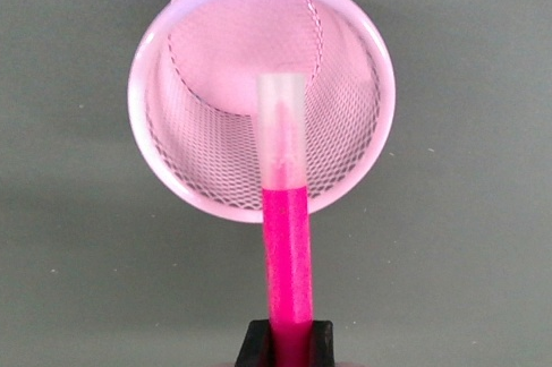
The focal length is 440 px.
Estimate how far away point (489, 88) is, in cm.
27.2
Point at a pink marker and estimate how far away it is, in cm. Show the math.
Position in the image: (279, 120)
Edges: (265, 261), (309, 259)
Span in the image = √((309 − 265)² + (261 − 259)²) = 44 px
Physical span ≈ 1.4 cm
Depth = focal length × physical span ÷ span in the image = 440 × 1.4 ÷ 44 = 14.0 cm
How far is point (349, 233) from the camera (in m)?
0.313
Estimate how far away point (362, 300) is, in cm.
35.5
